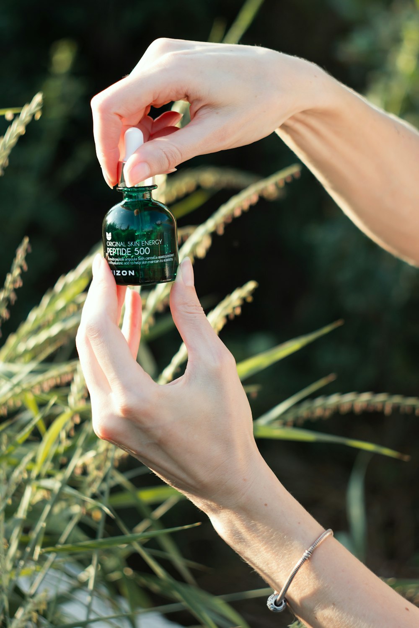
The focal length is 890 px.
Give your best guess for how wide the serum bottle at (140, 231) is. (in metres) about 0.041 m
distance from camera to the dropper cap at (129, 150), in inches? about 19.4 in
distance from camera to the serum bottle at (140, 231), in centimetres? about 49.4 cm
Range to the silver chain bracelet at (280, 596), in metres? about 0.463 m
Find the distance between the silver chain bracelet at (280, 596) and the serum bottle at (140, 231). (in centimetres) about 20.9 cm
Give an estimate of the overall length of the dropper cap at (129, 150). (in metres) about 0.033 m
